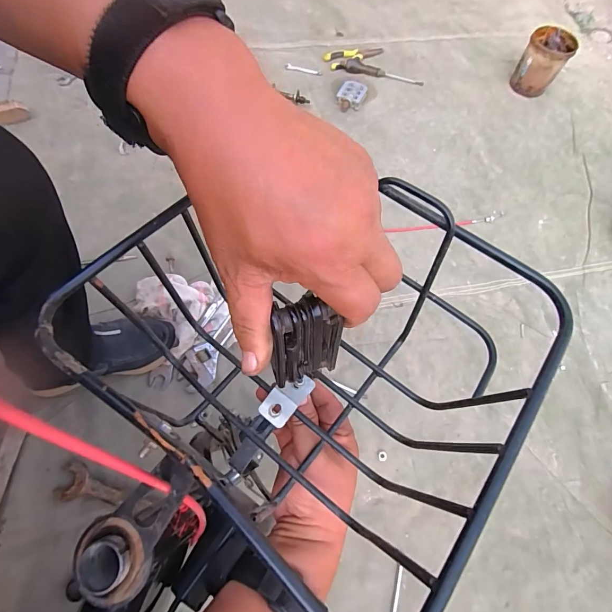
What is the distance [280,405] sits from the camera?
1.026 ft

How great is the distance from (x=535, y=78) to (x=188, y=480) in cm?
127.3

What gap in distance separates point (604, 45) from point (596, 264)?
89.2 centimetres

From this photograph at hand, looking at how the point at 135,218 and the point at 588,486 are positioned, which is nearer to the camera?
the point at 588,486

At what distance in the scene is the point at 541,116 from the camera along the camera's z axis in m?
1.042

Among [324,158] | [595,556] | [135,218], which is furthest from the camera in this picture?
[135,218]

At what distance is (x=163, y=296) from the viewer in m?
0.706

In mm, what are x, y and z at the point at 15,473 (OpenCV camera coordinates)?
(-463, 266, 583)

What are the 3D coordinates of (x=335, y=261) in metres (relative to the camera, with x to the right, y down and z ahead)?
(0.014, -0.021, 0.171)

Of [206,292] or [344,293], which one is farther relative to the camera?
[206,292]

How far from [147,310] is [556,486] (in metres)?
0.810

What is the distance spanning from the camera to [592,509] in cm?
64.4

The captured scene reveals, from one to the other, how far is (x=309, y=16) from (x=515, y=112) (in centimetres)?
68.5

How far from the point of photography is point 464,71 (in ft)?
3.681

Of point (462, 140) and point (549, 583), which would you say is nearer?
point (549, 583)

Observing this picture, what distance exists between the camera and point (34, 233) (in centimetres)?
35.9

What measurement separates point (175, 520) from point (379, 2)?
1.552 m

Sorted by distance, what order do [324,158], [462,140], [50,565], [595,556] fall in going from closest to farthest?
1. [324,158]
2. [50,565]
3. [595,556]
4. [462,140]

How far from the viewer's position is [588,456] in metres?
0.680

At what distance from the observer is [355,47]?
3.592 ft

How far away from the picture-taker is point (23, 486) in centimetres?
58.3

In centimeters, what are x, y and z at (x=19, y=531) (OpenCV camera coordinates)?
(-43.9, 34.5, 56.1)

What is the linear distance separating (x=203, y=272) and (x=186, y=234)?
0.122m
